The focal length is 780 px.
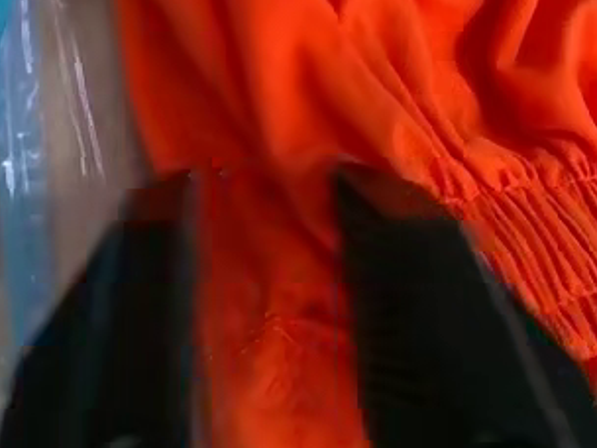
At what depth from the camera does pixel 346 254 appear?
0.090m

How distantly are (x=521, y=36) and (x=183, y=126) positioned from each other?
0.054m

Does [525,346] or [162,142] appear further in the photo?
[162,142]

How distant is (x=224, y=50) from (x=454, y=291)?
0.046 meters

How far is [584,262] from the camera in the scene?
11.1 centimetres

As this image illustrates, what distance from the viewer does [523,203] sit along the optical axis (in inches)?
4.34

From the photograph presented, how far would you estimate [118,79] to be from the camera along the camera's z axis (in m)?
0.109

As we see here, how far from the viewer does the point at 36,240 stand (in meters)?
0.106

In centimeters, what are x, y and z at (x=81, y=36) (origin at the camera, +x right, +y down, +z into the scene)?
(-3.1, -2.7, 10.8)

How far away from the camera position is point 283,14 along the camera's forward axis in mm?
99

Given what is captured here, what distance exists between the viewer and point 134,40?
0.339ft

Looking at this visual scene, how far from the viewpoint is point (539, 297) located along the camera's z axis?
0.351 feet

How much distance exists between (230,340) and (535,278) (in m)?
0.041

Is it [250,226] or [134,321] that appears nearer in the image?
[134,321]

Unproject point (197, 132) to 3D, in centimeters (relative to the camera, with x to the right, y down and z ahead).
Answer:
(-1.4, -1.2, 10.4)

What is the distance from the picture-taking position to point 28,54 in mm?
105

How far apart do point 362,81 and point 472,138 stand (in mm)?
21

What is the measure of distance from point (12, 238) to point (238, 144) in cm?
3.4

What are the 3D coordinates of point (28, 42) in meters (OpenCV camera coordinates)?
(-0.038, -0.026, 0.105)

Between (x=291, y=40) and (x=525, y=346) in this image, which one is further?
(x=291, y=40)

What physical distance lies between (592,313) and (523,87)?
3.3cm
